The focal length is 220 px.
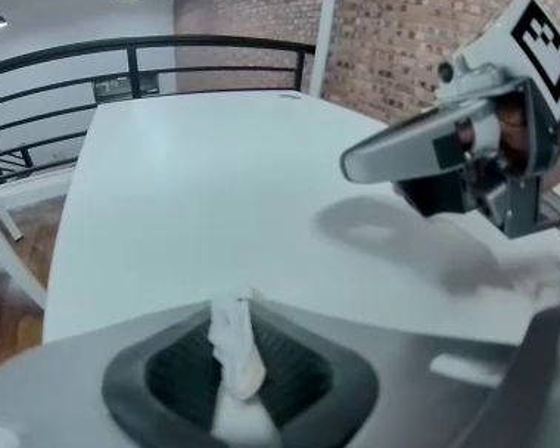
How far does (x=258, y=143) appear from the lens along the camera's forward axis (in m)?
0.299

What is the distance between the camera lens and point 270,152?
0.923 feet

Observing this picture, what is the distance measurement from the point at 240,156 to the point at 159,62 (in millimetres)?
5694

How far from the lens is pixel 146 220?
0.155m

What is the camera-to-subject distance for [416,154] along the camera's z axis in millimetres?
137

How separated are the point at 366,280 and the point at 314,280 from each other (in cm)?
3.8

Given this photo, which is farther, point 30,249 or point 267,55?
point 267,55

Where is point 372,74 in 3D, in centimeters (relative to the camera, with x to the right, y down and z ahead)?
(75.0, -108.4, 146.0)

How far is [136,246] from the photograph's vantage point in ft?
0.443

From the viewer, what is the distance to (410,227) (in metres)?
0.211

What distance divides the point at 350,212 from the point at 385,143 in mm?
80

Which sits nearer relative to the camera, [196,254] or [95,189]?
[196,254]

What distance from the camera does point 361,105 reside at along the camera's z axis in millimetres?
1645

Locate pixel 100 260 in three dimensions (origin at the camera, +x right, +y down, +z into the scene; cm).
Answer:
(-11.8, 2.9, 11.9)

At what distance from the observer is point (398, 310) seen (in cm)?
14.1

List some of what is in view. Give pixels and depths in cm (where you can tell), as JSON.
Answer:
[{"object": "black railing", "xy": [111, 61], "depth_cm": 278.5}, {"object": "tabletop", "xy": [214, 215], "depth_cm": 17.6}, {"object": "small white tissue", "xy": [233, 341]}]

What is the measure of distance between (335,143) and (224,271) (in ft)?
0.933

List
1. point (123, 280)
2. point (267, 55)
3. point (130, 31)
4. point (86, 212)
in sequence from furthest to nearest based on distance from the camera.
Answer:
point (130, 31) → point (267, 55) → point (86, 212) → point (123, 280)
